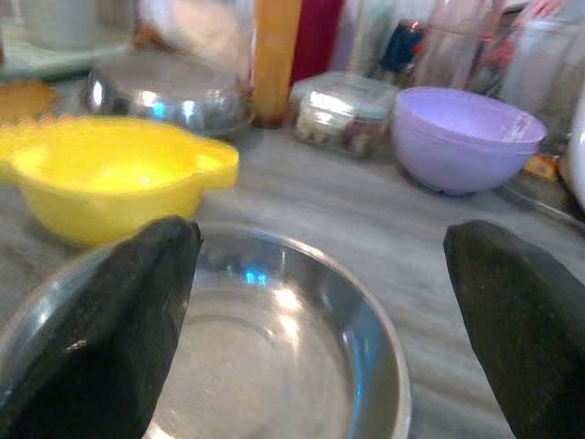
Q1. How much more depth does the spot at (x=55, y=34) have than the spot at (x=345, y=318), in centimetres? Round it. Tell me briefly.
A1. 31 cm farther.

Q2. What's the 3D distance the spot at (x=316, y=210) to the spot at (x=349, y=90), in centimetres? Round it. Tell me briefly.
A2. About 17 cm.

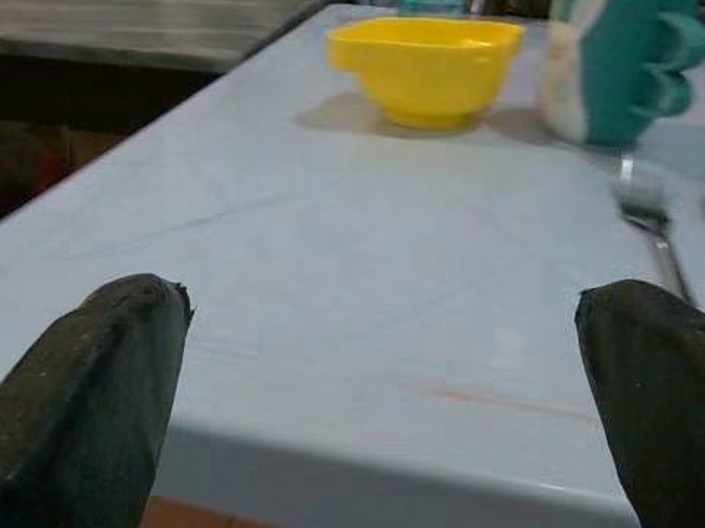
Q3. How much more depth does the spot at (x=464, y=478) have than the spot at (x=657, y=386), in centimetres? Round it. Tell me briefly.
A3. 7 cm farther.

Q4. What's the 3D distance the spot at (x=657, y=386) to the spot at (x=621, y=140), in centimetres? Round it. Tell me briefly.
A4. About 30 cm.

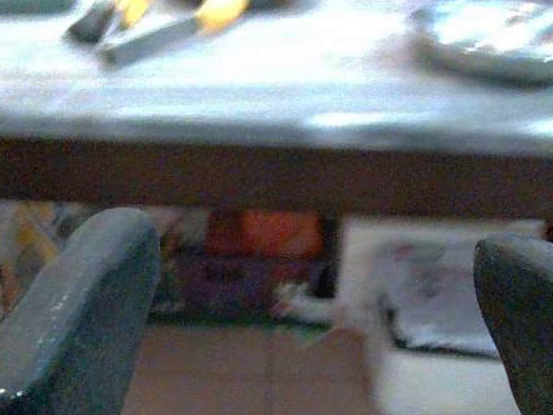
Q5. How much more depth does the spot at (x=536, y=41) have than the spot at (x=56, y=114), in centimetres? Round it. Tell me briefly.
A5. 11 cm farther.

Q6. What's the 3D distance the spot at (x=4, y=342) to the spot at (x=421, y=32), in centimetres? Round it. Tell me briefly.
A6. About 40 cm.

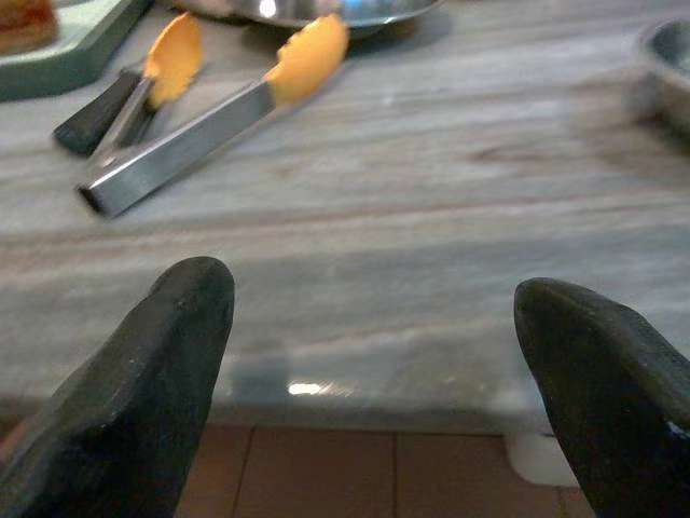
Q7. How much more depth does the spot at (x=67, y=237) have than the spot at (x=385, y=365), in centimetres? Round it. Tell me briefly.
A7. 4 cm farther.

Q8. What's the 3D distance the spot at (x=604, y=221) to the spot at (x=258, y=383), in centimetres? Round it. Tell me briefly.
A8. About 13 cm.

